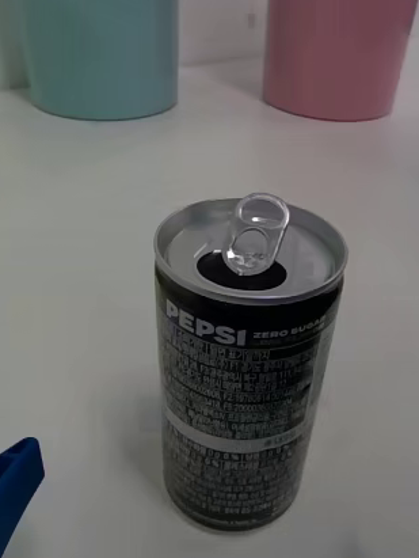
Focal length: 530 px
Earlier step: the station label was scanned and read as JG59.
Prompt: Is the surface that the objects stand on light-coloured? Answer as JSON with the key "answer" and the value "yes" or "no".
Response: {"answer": "yes"}

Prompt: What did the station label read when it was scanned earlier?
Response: The station label read JG59.

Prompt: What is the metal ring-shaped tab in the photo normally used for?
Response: Opening a drink can

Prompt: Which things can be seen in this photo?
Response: Pepsi can, teal container, pink container, blue piece at the left edge

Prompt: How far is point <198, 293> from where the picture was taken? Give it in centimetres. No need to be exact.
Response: 13 centimeters

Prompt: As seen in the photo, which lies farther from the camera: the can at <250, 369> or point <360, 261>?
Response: point <360, 261>

